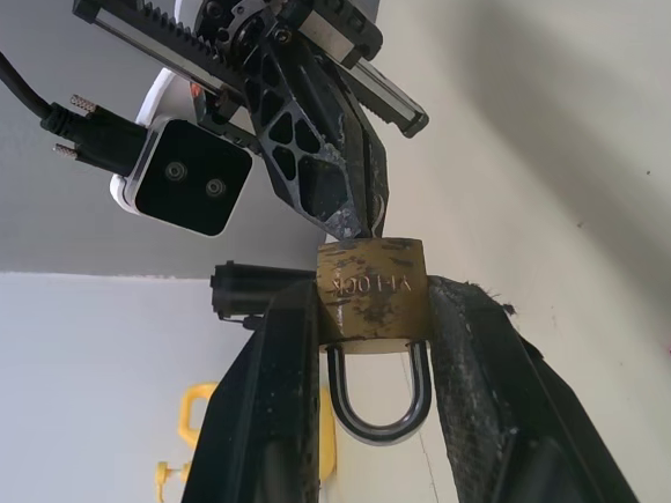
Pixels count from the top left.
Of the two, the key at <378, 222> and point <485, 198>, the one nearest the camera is the key at <378, 222>.
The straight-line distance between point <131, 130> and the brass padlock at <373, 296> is eleven centimetres.
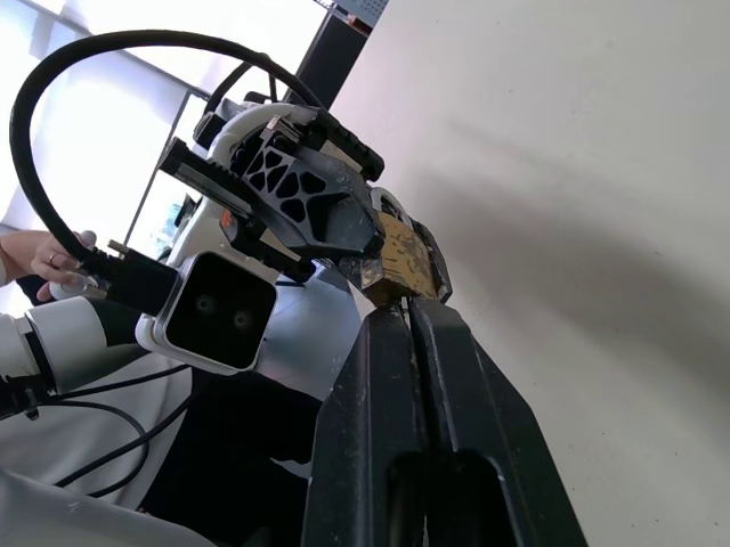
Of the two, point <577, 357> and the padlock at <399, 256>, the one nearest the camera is the padlock at <399, 256>.
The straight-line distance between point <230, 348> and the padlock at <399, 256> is eleven centimetres.
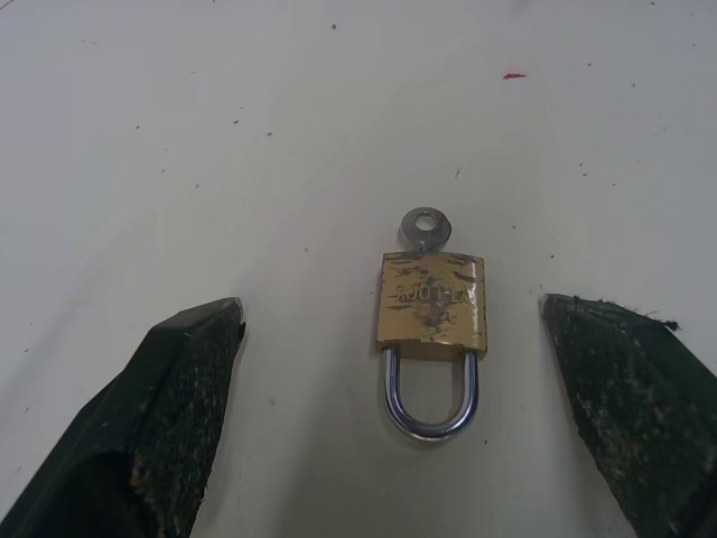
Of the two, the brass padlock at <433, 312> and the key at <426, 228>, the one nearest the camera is the brass padlock.
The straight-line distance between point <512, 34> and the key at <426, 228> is nine centimetres.
